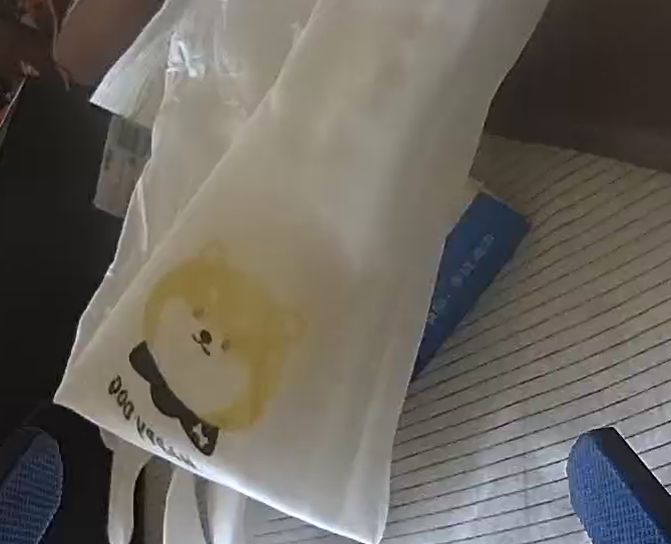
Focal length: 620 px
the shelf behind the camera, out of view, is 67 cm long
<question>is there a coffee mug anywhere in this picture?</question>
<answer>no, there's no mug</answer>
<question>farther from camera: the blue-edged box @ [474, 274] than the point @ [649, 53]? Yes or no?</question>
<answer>Yes.</answer>
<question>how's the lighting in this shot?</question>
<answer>pretty dim, with some dark shadowy areas</answer>
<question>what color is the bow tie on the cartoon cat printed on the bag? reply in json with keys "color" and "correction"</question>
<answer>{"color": "black", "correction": "the printed cartoon is a dog, not a cat"}</answer>
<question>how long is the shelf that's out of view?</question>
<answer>67 cm</answer>
